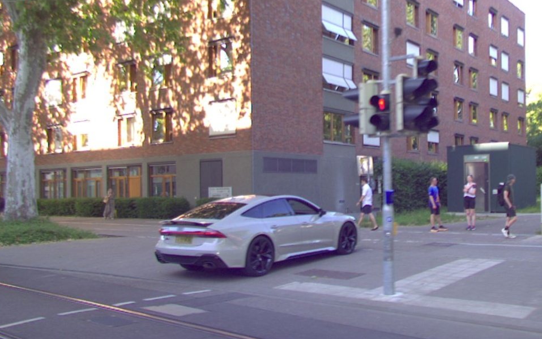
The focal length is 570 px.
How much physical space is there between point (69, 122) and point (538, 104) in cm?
6239

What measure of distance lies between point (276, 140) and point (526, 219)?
13.8m

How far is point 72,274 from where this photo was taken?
12.0m

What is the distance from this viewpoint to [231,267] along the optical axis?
9.87 meters

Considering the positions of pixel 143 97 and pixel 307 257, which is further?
pixel 143 97

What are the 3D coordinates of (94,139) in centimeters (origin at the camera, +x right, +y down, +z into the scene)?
(-1101, -179, 3773)

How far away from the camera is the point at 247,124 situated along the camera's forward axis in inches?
1122

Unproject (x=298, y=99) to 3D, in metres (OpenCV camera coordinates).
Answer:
(1.52, -3.73, 31.14)

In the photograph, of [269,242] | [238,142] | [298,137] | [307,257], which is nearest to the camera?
[269,242]

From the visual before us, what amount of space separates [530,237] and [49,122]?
34831 mm

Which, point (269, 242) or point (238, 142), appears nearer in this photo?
point (269, 242)

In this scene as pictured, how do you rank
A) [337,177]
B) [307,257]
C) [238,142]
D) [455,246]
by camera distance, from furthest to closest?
[337,177], [238,142], [455,246], [307,257]

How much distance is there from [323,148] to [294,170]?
290 cm

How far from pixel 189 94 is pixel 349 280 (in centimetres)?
2328

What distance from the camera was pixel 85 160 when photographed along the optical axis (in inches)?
1507

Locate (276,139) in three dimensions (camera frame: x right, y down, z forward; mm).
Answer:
(327, -1539, 29757)

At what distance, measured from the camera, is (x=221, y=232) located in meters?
9.87

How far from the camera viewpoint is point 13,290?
996 centimetres

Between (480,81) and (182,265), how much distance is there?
4689 cm

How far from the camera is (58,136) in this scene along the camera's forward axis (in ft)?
136

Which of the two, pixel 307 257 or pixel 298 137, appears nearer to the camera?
pixel 307 257

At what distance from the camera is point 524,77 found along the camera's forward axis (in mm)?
60505

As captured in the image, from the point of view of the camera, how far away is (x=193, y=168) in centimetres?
3117
